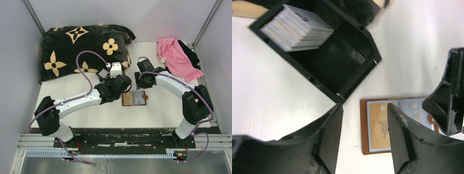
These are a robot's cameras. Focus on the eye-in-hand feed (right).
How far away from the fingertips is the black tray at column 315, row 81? About 4.4 inches from the black tray at column 315, row 81.
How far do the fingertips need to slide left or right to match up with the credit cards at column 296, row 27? From here, 4.2 inches to the left.
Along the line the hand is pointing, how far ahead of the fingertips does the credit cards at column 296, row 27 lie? 5.7 inches along the approach axis.
